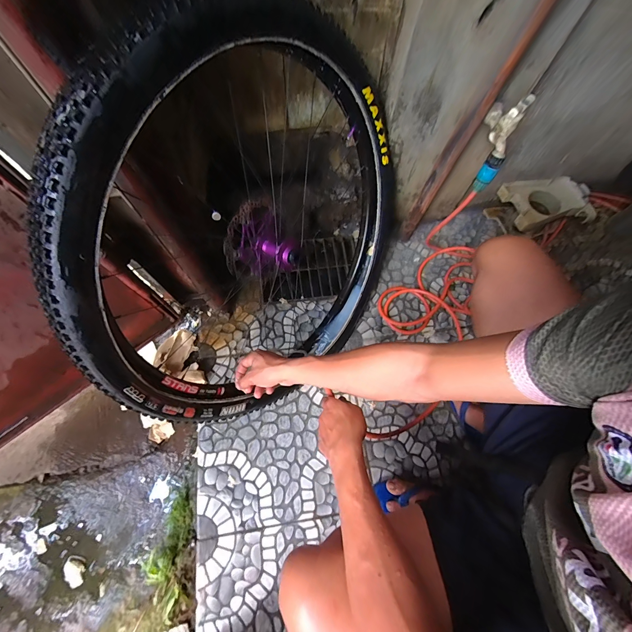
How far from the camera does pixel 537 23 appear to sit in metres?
0.43

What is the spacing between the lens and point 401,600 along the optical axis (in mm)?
295

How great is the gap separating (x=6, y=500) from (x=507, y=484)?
1033mm

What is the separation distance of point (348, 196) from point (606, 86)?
0.61m

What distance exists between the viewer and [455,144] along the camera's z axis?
2.092 ft

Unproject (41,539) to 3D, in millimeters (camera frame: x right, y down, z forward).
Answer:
(-599, 487, 654)

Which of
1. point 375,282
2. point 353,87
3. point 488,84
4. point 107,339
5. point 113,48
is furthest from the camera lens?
point 375,282

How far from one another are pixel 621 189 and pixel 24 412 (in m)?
1.84

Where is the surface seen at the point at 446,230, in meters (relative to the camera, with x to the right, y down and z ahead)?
(0.431, -0.283, 0.987)

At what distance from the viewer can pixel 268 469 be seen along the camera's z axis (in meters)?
0.70

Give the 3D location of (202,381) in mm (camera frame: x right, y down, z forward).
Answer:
(-280, 160, 738)

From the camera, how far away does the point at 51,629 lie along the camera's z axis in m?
0.60

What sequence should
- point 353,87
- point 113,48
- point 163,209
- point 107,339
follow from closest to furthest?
1. point 113,48
2. point 107,339
3. point 163,209
4. point 353,87

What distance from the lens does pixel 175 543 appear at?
2.137 feet

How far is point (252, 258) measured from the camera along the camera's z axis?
597 mm

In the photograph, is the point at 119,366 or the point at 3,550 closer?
the point at 119,366

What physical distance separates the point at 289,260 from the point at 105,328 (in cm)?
30.8

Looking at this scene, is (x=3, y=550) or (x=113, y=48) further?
(x=3, y=550)

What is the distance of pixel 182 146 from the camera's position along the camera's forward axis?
1.654 ft

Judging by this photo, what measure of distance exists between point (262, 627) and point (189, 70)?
0.92 meters

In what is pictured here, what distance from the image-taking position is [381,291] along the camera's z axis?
90.2cm

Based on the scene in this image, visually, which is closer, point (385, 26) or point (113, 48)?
point (113, 48)

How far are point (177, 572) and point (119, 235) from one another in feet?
2.33
